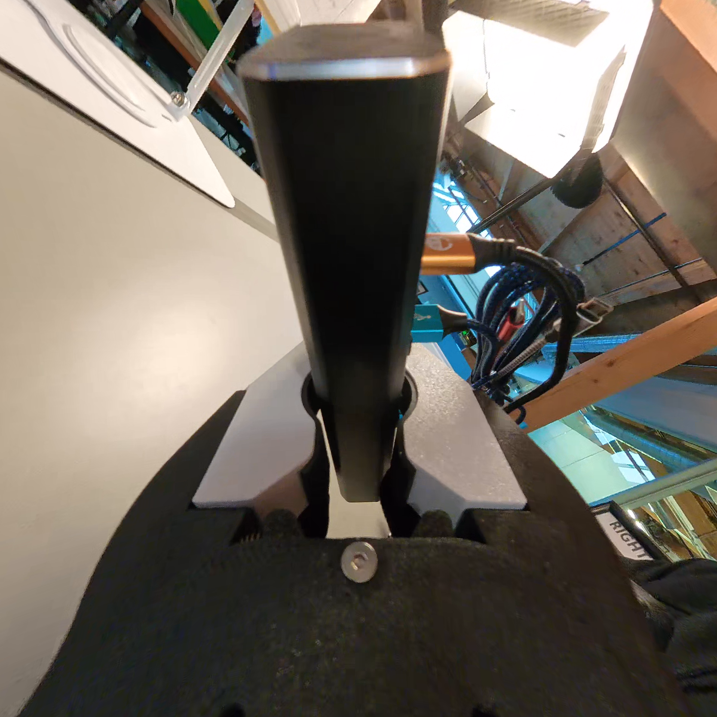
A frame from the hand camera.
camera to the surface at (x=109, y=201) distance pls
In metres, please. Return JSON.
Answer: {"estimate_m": 0.182}
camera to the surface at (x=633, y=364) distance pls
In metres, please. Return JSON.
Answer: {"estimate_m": 1.555}
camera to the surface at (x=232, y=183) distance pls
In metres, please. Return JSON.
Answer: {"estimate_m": 0.394}
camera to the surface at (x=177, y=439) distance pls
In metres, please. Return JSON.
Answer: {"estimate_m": 0.138}
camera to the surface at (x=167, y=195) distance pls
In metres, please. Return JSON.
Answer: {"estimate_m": 0.241}
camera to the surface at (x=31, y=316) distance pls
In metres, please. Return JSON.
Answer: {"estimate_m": 0.113}
